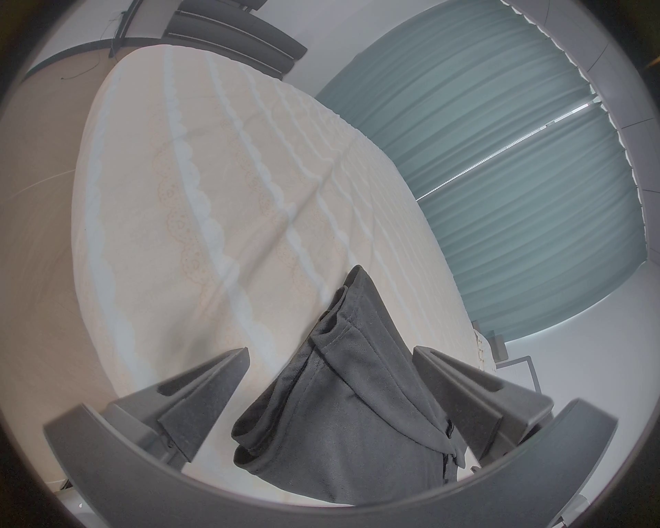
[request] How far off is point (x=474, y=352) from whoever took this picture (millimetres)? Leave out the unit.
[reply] 860
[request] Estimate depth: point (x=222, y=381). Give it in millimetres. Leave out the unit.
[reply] 65
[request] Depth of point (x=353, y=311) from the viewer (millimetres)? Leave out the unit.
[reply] 150
